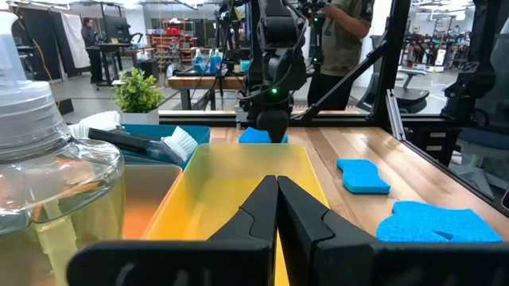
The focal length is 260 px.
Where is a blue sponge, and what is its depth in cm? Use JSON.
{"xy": [421, 222], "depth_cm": 35.3}
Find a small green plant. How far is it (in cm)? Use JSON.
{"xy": [138, 99], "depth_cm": 69.9}
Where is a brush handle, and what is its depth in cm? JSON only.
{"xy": [131, 143], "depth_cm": 50.0}
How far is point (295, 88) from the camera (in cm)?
47.7
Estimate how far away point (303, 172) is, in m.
0.440
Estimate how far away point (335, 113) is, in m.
0.870
